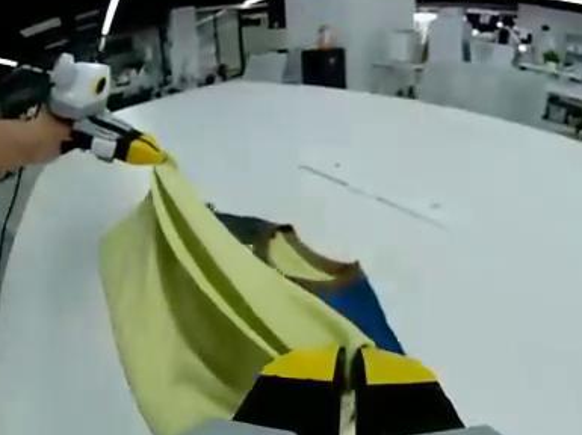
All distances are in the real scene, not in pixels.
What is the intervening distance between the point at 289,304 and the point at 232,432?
0.109 m

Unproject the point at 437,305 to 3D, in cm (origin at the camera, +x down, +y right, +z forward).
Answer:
(8.0, 12.5, 25.2)

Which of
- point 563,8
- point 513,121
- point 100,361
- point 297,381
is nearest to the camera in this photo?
point 297,381

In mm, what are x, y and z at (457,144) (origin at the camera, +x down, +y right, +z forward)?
(-149, 338, 580)

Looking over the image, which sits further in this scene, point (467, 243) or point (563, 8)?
point (563, 8)

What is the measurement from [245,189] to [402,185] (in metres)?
0.241

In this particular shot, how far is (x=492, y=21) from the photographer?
3.403 metres

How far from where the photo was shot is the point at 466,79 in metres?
0.836

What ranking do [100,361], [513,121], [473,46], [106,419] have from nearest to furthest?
1. [106,419]
2. [100,361]
3. [513,121]
4. [473,46]

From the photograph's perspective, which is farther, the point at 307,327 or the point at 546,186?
the point at 546,186

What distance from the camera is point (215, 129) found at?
0.851 metres

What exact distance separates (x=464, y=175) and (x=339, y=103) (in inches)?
23.87

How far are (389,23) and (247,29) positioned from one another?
315.6 centimetres

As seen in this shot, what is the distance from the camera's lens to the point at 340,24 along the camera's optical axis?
2.516 meters

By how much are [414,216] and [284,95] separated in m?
0.944

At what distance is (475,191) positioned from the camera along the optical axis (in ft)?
1.342

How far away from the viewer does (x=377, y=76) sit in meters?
2.696

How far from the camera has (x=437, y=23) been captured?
1901 mm

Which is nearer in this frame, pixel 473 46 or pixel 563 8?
pixel 473 46

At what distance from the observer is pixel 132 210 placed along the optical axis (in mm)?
486

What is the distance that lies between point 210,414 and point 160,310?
119mm

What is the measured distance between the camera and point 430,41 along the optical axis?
2.008 meters

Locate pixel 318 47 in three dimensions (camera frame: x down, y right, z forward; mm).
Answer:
(-1581, 214, 2683)
